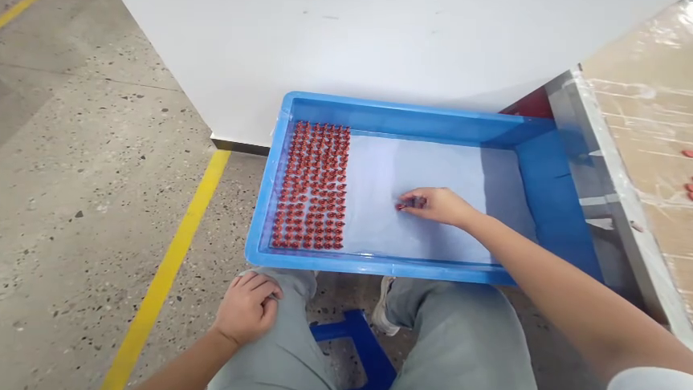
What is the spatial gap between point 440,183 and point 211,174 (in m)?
0.883

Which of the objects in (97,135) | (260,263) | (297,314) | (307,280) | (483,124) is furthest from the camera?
(97,135)

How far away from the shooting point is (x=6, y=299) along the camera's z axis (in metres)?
0.858

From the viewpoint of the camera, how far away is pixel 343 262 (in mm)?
406

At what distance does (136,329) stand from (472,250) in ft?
3.759

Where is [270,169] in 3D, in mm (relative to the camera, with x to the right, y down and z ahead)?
(-133, -60, 417)

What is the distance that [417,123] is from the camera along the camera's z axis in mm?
586

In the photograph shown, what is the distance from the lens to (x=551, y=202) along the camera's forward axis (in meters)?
0.608

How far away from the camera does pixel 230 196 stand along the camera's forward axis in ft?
3.278

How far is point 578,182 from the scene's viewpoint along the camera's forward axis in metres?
0.464

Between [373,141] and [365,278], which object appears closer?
[373,141]

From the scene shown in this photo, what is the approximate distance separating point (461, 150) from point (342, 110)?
12.58 inches

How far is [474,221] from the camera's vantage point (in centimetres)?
45.6

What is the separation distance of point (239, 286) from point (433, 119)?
586 millimetres

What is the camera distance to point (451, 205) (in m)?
0.463

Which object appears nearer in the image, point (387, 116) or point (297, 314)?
point (297, 314)

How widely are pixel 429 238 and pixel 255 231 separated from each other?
14.10 inches

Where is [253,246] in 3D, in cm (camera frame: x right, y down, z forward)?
(-14.1, 10.2, 38.1)

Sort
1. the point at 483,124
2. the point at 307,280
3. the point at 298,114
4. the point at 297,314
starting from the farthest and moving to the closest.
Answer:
the point at 307,280 → the point at 483,124 → the point at 298,114 → the point at 297,314

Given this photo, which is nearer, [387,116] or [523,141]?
[387,116]

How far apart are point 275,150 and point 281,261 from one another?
0.783ft

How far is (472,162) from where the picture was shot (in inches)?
25.19

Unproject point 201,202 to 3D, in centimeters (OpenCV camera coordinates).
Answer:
(-60.2, 4.2, 98.4)
